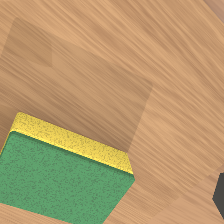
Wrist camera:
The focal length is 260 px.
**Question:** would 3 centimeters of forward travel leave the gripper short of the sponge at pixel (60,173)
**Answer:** yes

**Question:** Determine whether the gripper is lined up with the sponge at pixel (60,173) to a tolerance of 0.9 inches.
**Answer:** no

